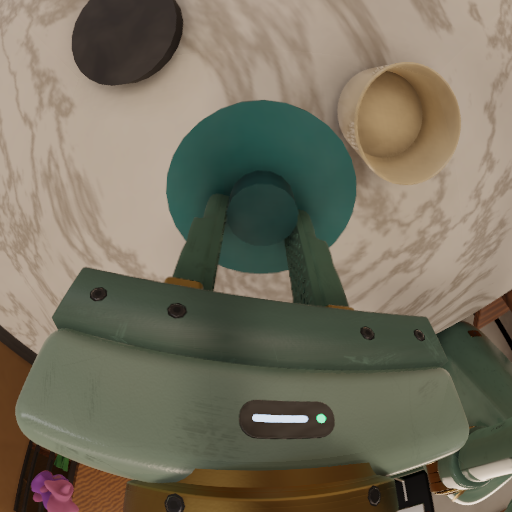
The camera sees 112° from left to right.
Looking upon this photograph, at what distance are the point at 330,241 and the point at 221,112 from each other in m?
0.100

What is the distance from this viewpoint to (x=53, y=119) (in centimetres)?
19.3

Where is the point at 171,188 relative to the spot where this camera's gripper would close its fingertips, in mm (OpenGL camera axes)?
(-48, 15, 12)

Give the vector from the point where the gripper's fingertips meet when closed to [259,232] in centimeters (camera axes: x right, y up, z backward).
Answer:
(0.1, -1.1, 1.6)

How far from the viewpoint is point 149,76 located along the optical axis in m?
0.180

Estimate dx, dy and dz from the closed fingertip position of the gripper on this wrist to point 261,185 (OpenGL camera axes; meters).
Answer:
(0.002, 0.010, 0.032)

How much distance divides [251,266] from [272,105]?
0.333 ft

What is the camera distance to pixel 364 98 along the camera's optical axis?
189mm

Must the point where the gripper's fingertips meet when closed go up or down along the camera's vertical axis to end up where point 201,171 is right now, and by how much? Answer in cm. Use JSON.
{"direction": "up", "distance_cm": 2.2}

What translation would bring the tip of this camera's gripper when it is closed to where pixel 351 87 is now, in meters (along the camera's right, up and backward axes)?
(0.075, 0.111, -0.018)

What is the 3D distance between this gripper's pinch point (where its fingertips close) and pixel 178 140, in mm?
133

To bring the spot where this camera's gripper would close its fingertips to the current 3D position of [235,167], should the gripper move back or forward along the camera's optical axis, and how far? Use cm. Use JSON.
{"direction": "back", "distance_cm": 1.8}

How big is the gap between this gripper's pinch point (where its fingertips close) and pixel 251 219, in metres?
0.021

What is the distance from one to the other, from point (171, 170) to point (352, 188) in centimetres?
10.1

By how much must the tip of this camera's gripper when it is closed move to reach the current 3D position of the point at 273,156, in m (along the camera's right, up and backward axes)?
(0.008, 0.029, 0.022)

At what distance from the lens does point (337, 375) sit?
5.4 centimetres

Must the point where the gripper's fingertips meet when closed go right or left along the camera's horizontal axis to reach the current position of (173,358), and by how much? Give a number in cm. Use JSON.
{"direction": "left", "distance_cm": 1.8}

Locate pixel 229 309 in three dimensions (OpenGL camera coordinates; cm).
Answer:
(-0.6, -1.3, -6.3)

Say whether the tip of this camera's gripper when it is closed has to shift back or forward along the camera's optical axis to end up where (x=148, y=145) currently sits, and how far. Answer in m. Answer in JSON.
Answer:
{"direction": "forward", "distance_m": 0.072}

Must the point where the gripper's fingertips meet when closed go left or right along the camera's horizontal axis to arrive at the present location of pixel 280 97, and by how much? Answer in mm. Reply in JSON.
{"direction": "right", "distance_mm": 20}
